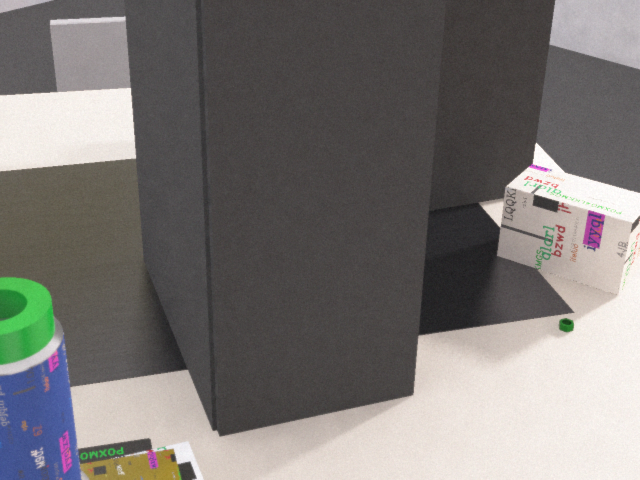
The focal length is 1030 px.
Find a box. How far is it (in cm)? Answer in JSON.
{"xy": [572, 228], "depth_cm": 100.5}
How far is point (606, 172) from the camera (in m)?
3.352
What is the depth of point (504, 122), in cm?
112.7
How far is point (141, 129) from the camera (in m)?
0.932
